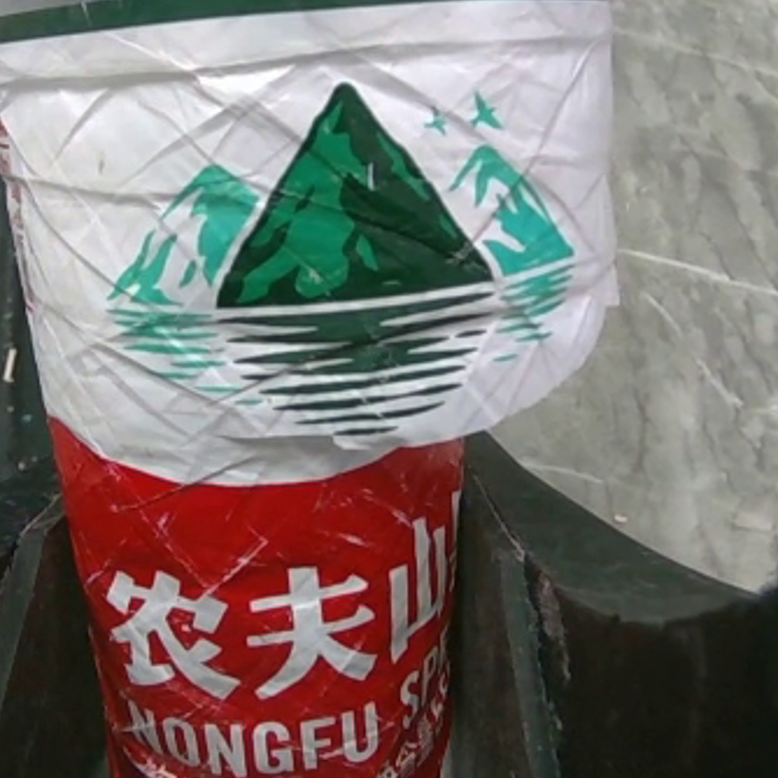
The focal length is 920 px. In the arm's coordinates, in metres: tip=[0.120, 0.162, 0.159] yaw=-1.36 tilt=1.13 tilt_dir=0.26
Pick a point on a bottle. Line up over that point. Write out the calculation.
Bottle: pixel (301, 136)
Going straight down, the gripper lands at: (289, 414)
Gap right in the image ≈ 0.014 m
Gap up in the image ≈ 0.009 m
Image right, in the arm's axes = (cos(yaw), sin(yaw)) = (cos(-1.36), sin(-1.36)) = (0.209, -0.978)
Image up, in the arm's axes = (-sin(yaw), cos(yaw)) = (0.978, 0.209)
Move = gap right × image right + gap up × image up = 0.014 × (0.209, -0.978) + 0.009 × (0.978, 0.209) = (0.012, -0.012) m
Target = tip + move = (0.120, 0.162) + (0.012, -0.012) = (0.132, 0.150) m
Distance to move = √(0.012² + (-0.012)²) = 0.017 m
Lined up before moving (within 0.02 m)? 0.017 < 0.02, so yes
